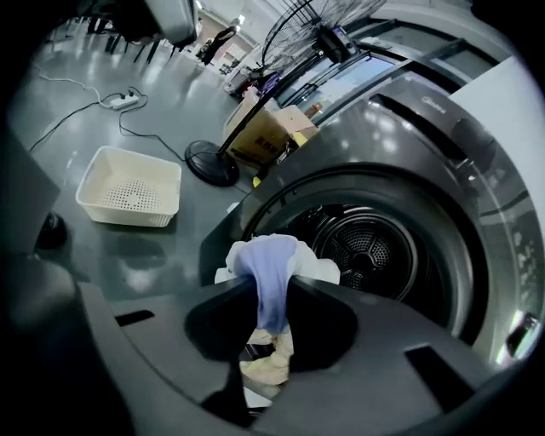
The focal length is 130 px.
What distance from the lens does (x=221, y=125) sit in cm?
119.4

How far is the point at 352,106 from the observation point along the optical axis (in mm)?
173

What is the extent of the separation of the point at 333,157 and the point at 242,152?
103.1cm

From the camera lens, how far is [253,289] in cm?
8.6

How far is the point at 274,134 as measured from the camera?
96.3 centimetres

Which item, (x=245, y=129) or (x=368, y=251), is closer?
(x=368, y=251)

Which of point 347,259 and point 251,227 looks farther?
point 347,259

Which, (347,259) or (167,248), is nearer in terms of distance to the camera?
(167,248)

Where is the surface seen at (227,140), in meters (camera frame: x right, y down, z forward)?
(-0.304, -0.462, 0.728)

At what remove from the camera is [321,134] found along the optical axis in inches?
8.36

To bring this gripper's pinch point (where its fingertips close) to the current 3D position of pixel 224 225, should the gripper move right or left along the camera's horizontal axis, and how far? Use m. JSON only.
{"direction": "left", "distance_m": 0.158}

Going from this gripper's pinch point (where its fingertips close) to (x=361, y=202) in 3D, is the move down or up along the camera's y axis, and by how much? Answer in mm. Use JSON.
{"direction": "up", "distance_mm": 69}

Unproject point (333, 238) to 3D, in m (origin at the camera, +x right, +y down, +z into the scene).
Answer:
(0.288, 0.126, 0.606)

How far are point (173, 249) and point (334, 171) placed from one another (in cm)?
60.8

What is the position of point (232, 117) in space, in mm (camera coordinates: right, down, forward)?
(-420, -921, 1038)

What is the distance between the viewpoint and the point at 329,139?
0.651 feet

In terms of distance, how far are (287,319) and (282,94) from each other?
3.190 m

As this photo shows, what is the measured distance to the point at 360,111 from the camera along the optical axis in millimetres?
160

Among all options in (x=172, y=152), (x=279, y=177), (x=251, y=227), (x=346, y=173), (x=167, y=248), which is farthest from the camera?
(x=172, y=152)

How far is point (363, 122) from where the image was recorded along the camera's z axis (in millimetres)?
156

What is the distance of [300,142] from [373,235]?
2.130 feet

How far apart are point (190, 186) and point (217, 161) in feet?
0.910

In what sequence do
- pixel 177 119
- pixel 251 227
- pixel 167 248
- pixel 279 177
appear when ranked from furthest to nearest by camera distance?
pixel 177 119
pixel 167 248
pixel 251 227
pixel 279 177

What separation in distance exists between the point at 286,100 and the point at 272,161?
6.372ft

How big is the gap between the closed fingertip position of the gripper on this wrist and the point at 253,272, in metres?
0.019

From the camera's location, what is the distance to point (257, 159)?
1163mm

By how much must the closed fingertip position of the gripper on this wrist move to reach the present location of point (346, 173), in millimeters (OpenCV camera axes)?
(112, -113, 68)
